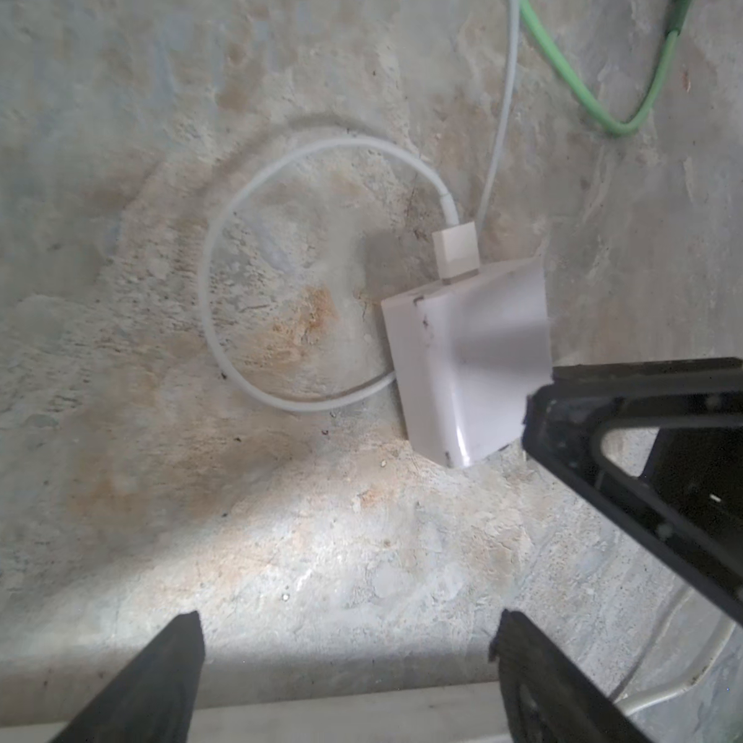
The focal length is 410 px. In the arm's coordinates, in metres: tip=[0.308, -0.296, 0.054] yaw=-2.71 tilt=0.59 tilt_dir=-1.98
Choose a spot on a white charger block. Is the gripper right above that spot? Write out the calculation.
White charger block: at (467, 331)
Where the gripper would land: (283, 550)
Gap right in the picture ≈ 0.044 m
Gap up in the picture ≈ 0.065 m
Picture right, in the arm's axes = (cos(yaw), sin(yaw)) = (cos(-2.71), sin(-2.71)) = (-0.908, -0.418)
Picture up, in the arm's axes = (-sin(yaw), cos(yaw)) = (0.418, -0.908)
Move = gap right × picture right + gap up × picture up = 0.044 × (-0.908, -0.418) + 0.065 × (0.418, -0.908) = (-0.013, -0.077) m
Goal = tip + move = (0.308, -0.296) + (-0.013, -0.077) = (0.295, -0.373) m
Length of the move = √((-0.013)² + (-0.077)²) = 0.078 m
Lined up (within 0.02 m)? 0.078 ≥ 0.02, so no
